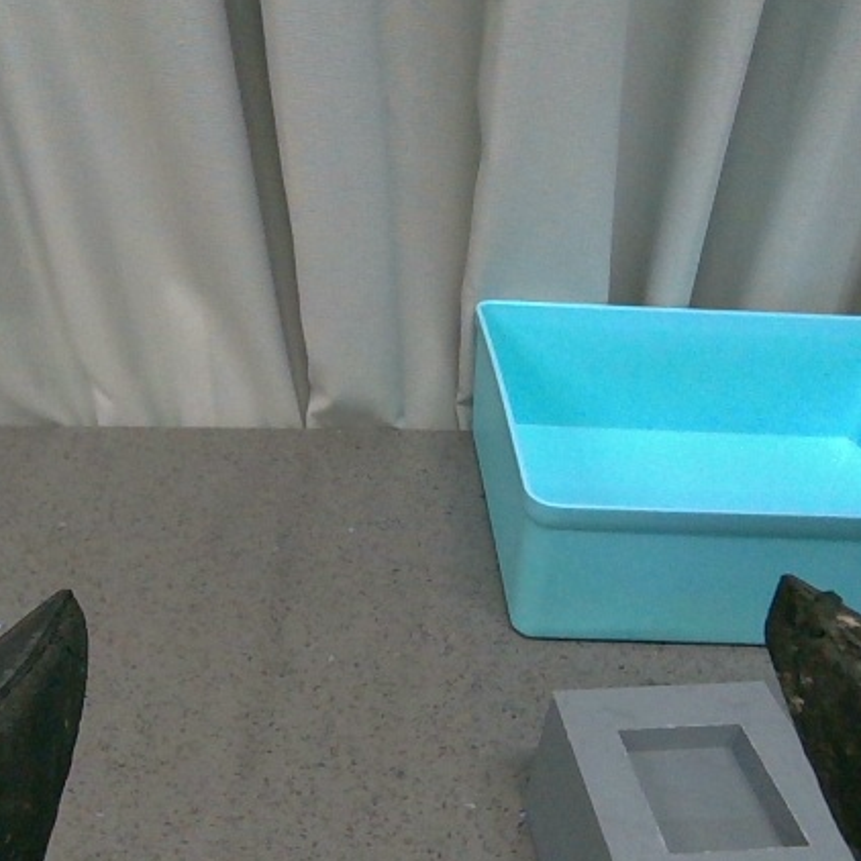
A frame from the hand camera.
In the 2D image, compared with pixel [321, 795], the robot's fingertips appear higher.
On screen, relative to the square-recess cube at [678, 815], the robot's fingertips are higher.
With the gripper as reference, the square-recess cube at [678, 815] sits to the right.
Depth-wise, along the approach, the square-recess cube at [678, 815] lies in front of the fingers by 0.11 meters.
